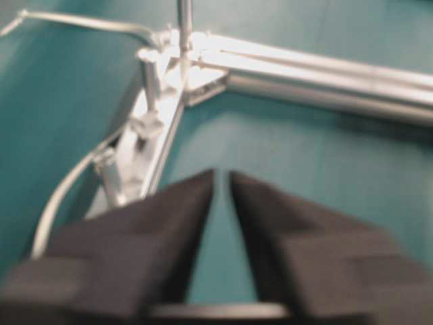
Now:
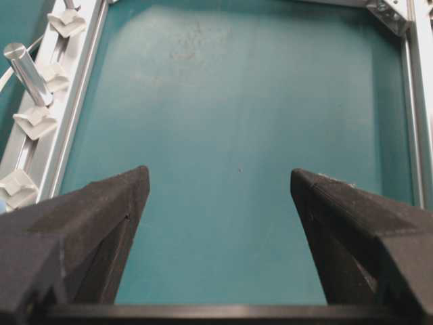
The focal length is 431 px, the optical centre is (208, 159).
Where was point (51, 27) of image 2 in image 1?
[132, 128]
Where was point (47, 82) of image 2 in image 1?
[124, 183]
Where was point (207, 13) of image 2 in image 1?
[280, 123]
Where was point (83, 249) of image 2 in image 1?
on the gripper
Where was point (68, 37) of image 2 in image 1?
[146, 139]
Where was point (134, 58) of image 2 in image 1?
[205, 162]
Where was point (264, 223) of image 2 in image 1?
out of view
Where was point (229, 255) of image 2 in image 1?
out of view
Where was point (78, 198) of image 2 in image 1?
on the gripper
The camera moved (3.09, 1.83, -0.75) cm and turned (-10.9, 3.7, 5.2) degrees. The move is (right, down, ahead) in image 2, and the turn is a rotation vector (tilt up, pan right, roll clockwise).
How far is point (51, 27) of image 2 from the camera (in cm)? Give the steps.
Match in image 1: (132, 128)
Lens distortion: small
With the camera's turn undone = (132, 128) rotated by (10.9, -3.7, -5.2) degrees = (94, 51)
Parallax in x = 94 - 51 = 43 px
Pixels from centre = 94 - 208 = -114 px
Depth = (focal length * move right - pixels from centre * move ahead) / parallax = (431 * 3.09 - (-114) * (-0.75)) / 43 = (1331.79 - 85.5) / 43 = 1246.29 / 43 = 29.0 cm
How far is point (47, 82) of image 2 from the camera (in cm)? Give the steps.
Match in image 1: (124, 183)
Lens distortion: small
With the camera's turn undone = (124, 183) rotated by (10.9, -3.7, -5.2) degrees = (93, 109)
Parallax in x = 93 - 47 = 46 px
Pixels from centre = 93 - 208 = -115 px
Depth = (focal length * move right - pixels from centre * move ahead) / parallax = (431 * 3.09 - (-115) * (-0.75)) / 46 = (1331.79 - 86.25) / 46 = 1245.54 / 46 = 27.1 cm
